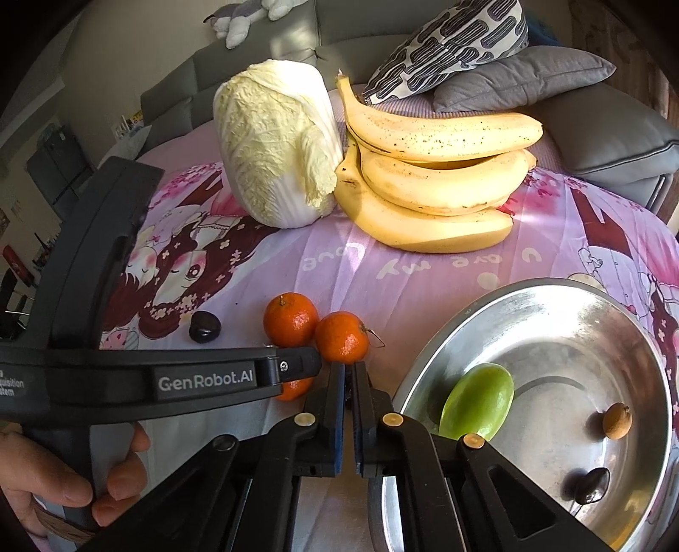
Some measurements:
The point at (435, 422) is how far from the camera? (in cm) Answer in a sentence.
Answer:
Measured from the camera, the point at (435, 422) is 13.7 cm away.
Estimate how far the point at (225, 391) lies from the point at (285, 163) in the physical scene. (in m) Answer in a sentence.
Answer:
The point at (225, 391) lies at a distance from the point at (285, 163) of about 0.169 m.
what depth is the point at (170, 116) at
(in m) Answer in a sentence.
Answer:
The point at (170, 116) has a depth from the camera of 1.012 m.
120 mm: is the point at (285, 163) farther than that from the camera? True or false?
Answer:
true
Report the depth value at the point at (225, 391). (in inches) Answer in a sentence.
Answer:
From where the picture was taken, the point at (225, 391) is about 2.7 in away.
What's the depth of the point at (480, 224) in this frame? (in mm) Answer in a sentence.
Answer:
Relative to the camera, the point at (480, 224) sits at a depth of 194 mm.
